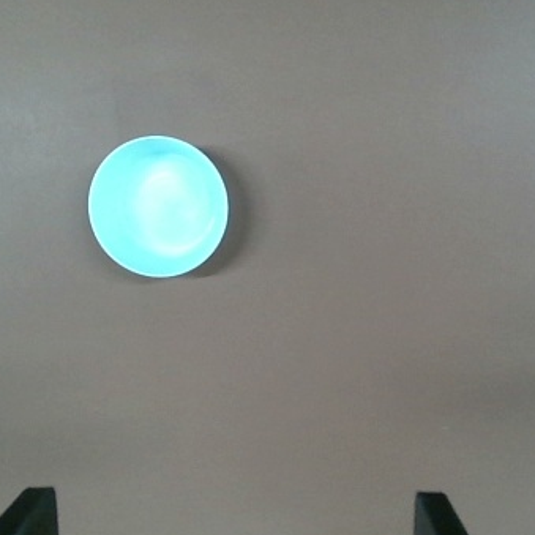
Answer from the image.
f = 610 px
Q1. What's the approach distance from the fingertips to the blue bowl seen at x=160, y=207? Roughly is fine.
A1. around 41 cm

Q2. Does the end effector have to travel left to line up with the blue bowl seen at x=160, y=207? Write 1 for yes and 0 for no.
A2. 1

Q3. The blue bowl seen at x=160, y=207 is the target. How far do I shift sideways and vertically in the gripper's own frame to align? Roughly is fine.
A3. left by 10 cm, then up by 8 cm

